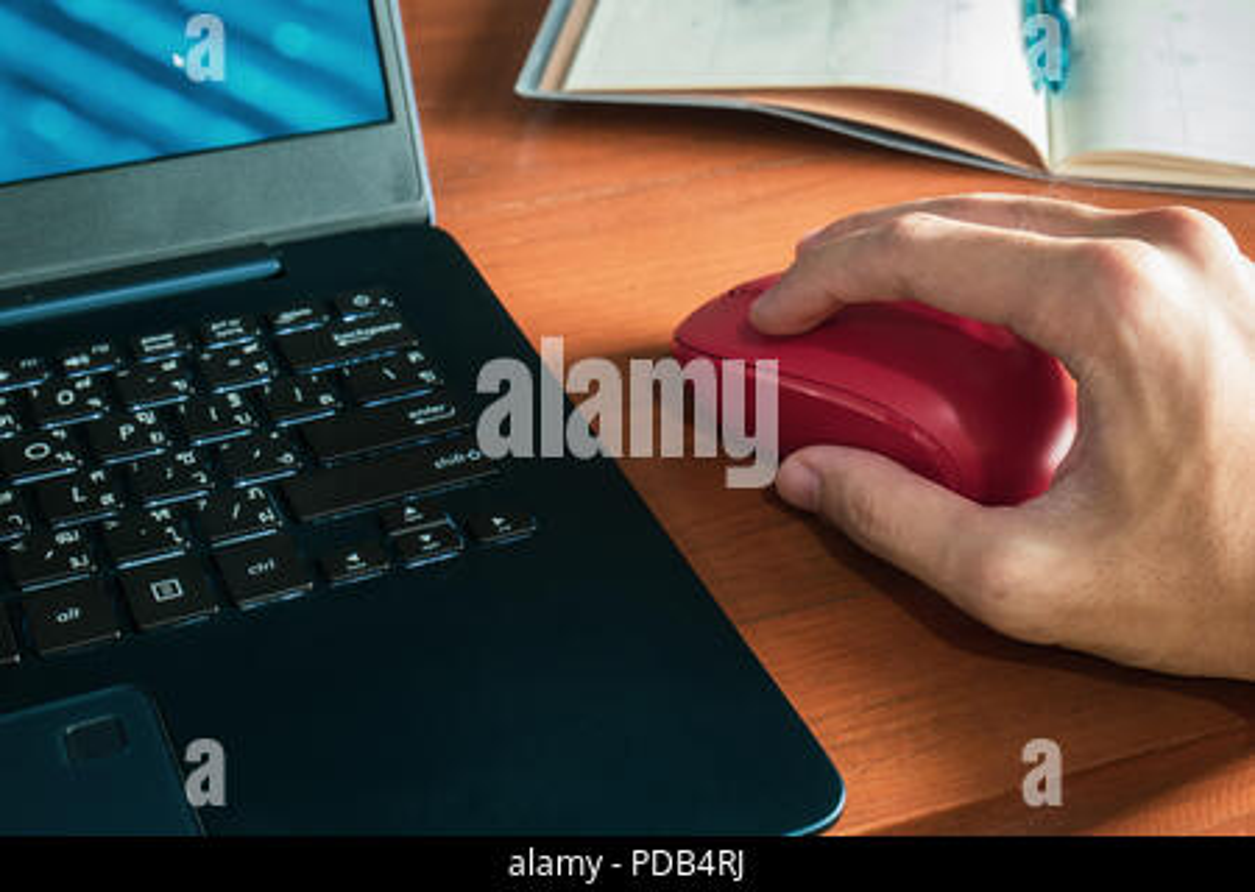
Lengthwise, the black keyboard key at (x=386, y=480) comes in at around 4.4 cm.
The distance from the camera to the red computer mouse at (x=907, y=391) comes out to 45.3 cm.
